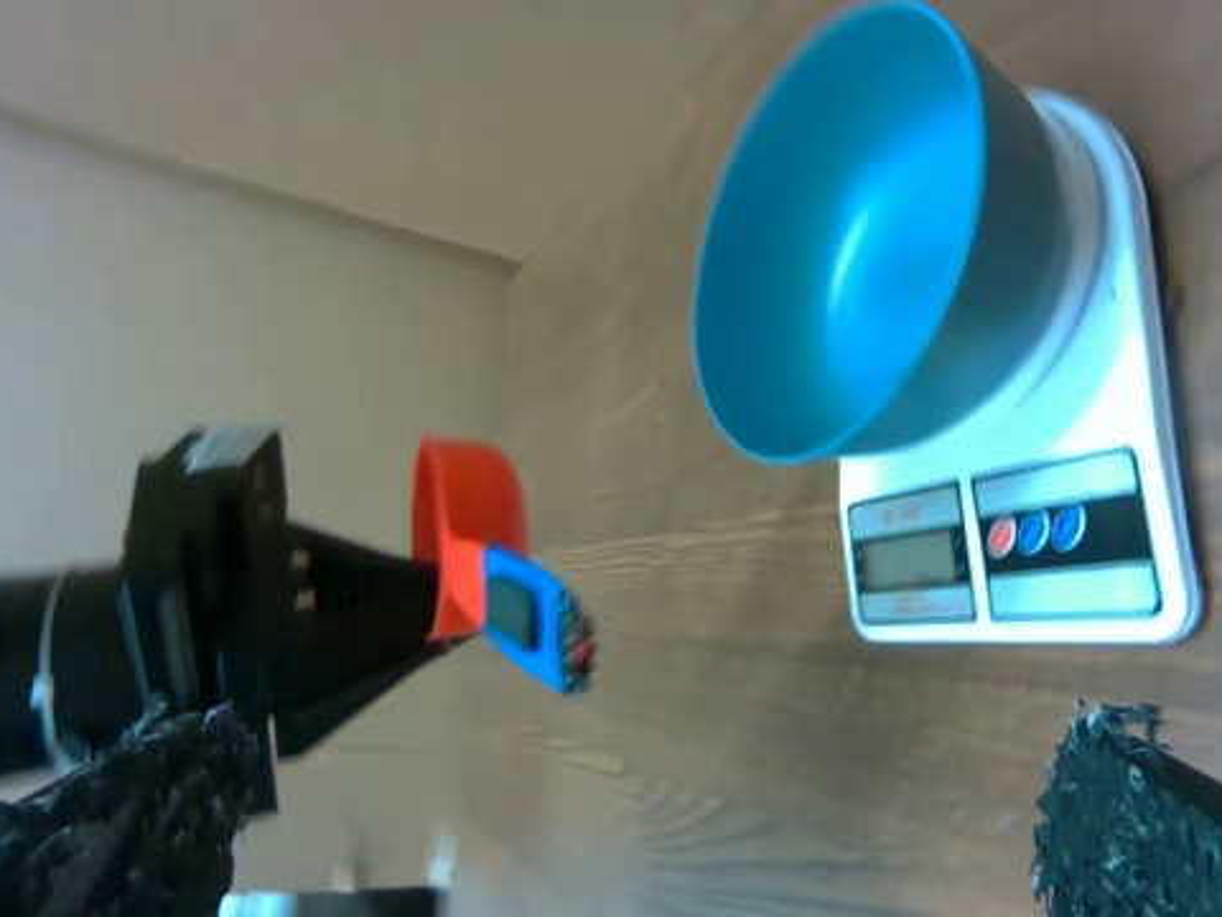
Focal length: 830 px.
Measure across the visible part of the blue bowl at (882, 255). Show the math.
Physical span: about 15.7 cm
Edges: (734, 439), (1004, 79)
Span in the image = sqrt((1004 - 734)^2 + (439 - 79)^2) = 450 px
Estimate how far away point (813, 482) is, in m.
0.445
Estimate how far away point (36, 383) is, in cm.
82.9
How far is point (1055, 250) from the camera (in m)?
0.261
